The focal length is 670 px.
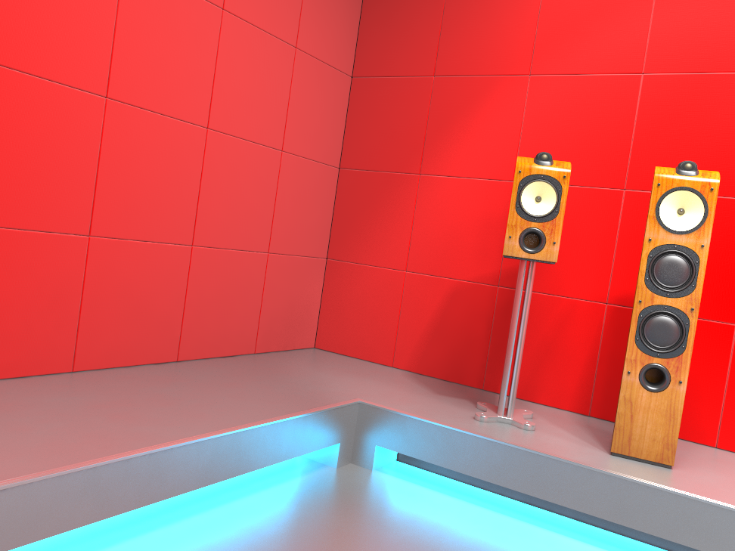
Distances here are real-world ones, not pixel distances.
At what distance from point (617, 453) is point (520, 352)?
0.50m

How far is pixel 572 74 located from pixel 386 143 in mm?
990

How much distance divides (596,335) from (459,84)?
54.3 inches

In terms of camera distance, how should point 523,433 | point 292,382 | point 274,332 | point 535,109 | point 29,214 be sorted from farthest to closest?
point 274,332 → point 535,109 → point 292,382 → point 523,433 → point 29,214

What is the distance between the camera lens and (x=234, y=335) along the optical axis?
315cm

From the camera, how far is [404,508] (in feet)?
7.42

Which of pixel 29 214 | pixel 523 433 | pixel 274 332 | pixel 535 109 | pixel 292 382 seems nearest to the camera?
pixel 29 214

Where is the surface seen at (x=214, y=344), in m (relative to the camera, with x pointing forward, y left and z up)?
(3.05, 0.70, -0.31)

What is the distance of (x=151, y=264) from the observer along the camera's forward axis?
2675 mm

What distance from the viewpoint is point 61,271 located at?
234cm

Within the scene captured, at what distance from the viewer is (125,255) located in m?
2.56

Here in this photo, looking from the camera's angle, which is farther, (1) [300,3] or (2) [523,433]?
(1) [300,3]

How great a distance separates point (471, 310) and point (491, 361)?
0.26m

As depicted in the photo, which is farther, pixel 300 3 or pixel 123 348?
pixel 300 3

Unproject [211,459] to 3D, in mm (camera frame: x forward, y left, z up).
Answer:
(1953, 454, -537)

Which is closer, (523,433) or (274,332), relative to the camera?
(523,433)

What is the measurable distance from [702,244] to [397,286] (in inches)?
61.4

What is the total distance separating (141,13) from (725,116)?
2.31m

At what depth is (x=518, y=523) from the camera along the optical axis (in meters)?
2.27

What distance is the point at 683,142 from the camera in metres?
2.78

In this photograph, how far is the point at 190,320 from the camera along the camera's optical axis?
2.90 m

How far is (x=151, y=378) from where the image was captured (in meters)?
2.52

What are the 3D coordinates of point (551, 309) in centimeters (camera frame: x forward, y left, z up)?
(304, -83, -15)
